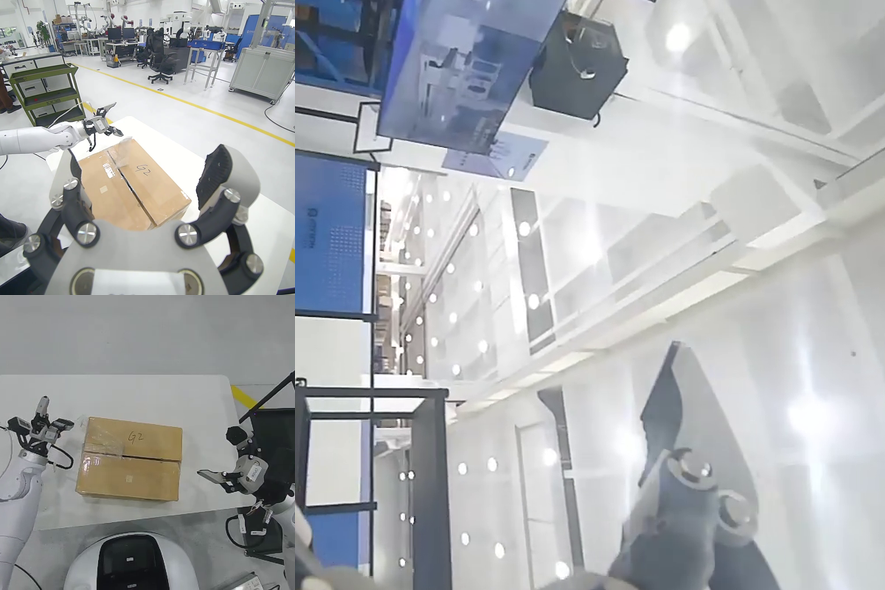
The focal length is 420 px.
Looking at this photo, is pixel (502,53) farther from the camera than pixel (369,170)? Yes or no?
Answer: No.
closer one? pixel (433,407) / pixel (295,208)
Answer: Pixel (433,407).
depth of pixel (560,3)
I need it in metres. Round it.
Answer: 2.4 m.
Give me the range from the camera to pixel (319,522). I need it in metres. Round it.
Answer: 2.4 m.
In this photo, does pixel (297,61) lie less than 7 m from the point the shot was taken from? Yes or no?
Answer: Yes.
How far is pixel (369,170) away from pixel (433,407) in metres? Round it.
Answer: 3.4 m.
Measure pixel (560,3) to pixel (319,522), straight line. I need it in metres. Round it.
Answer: 3.5 m.
